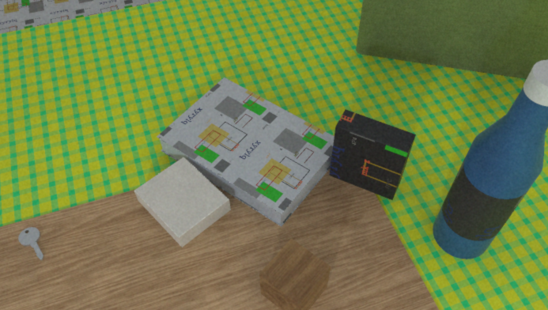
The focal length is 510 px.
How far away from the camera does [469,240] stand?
1.587 feet

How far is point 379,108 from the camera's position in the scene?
2.113ft

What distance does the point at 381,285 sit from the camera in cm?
49.6

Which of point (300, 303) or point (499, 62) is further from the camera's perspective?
point (499, 62)

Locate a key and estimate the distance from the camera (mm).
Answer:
(32, 240), 530 mm

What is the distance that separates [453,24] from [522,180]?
277 mm

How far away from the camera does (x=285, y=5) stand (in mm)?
777

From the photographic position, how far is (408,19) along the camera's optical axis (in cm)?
62.2

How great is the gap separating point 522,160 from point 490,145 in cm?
2.7

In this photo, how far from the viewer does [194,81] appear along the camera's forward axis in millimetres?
678

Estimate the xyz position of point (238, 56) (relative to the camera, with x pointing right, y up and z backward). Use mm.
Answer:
(-49, 136, -706)

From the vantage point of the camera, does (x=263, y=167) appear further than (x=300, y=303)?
Yes

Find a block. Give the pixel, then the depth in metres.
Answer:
[294, 279], 0.452 metres

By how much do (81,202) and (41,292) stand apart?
0.346 ft

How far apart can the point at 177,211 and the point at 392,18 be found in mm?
351

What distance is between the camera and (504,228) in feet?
1.756

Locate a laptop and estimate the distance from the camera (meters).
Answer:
(497, 22), 0.592 meters

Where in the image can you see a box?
(183, 201)

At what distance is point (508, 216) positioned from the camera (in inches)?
17.92

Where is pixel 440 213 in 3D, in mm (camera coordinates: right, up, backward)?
(171, -60, -512)
